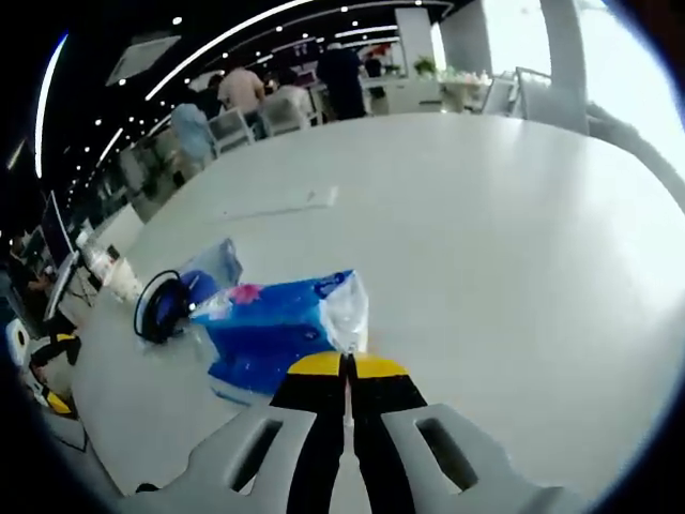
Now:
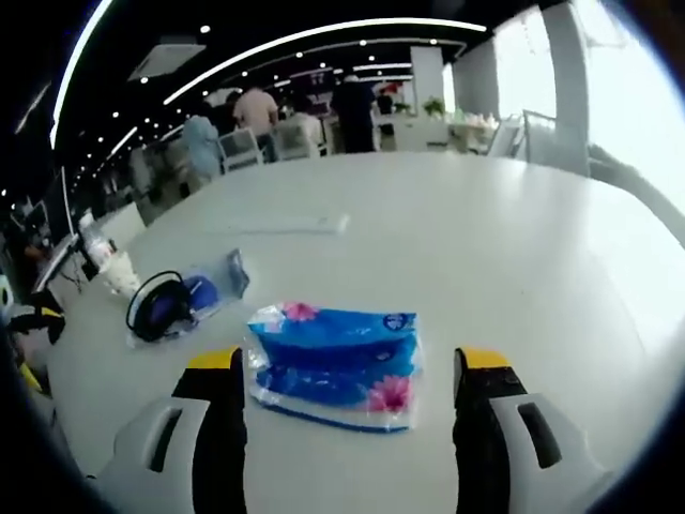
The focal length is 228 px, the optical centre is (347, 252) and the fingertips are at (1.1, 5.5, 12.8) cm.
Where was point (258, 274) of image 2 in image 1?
[251, 261]
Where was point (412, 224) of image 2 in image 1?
[403, 192]
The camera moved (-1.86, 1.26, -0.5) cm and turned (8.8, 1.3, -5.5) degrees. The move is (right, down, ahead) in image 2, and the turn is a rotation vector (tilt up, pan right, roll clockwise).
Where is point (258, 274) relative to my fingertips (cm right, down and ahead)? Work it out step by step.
Match in image 1: (251, 261)
Lens distortion: small
With the camera's turn undone = (251, 261) rotated by (-8.8, -1.3, 5.5) degrees = (241, 287)
Parallax in x = 241 − 258 = -17 px
Pixels from centre = 241 − 347 = -106 px
Depth = (focal length × move right − pixels from centre × move ahead) ÷ parallax = (228 × (-1.86) − (-106) × (-0.5)) ÷ (-17) = (-424.08 − 53) ÷ (-17) = -477.08 ÷ (-17) = 28.1 cm
Right of the camera ≈ -11.6 cm
Down from the camera ≈ 2.9 cm
From the fingertips = (right, down, depth) − fingertips = (-11.6, 2.9, 28.1) − (1.1, 5.5, 12.8) = (-12.7, -2.6, 15.3) cm
Between the fingers? no
